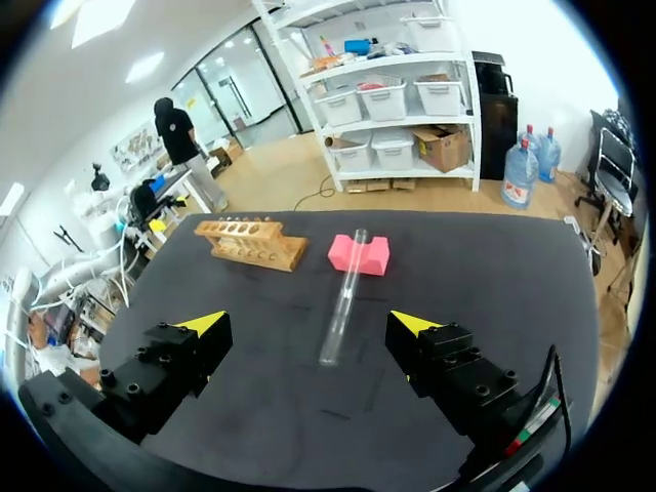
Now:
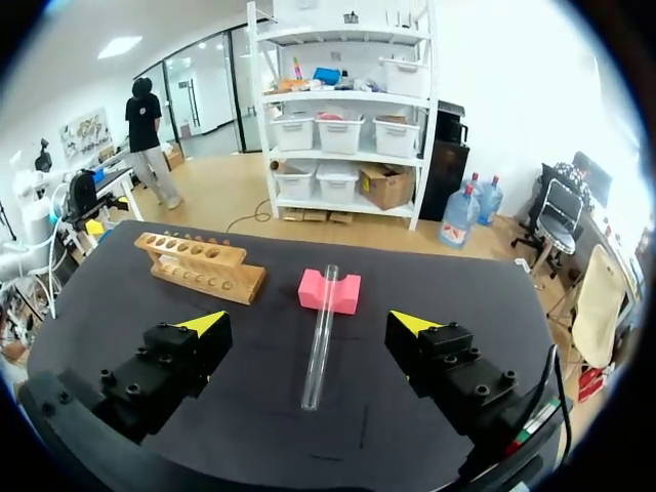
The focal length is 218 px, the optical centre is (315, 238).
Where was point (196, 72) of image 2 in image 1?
[232, 68]
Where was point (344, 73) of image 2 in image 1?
[374, 40]
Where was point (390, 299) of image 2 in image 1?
[422, 262]
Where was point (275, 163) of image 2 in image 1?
[329, 139]
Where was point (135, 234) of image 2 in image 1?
[195, 224]
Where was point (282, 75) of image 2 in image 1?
[314, 55]
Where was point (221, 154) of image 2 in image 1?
[279, 138]
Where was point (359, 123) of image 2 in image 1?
[400, 87]
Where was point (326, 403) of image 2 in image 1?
[345, 359]
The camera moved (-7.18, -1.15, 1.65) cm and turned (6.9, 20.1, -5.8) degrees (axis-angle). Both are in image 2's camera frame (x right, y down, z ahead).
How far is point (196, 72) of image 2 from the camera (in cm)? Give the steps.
In image 1: (232, 68)
Lens distortion: too large to triangulate
Estimated depth ≈ 274.0 cm
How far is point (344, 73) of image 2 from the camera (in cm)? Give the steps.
In image 1: (374, 40)
Lens distortion: too large to triangulate
Estimated depth ≈ 135.2 cm
